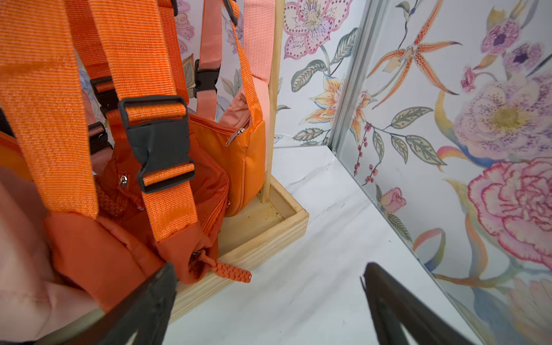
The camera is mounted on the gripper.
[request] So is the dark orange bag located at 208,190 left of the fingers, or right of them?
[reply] Left.
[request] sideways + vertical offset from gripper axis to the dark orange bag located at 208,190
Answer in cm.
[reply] Left by 9.6 cm, then down by 7.8 cm.
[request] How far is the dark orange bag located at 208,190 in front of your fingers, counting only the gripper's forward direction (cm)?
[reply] Roughly 18.8 cm.
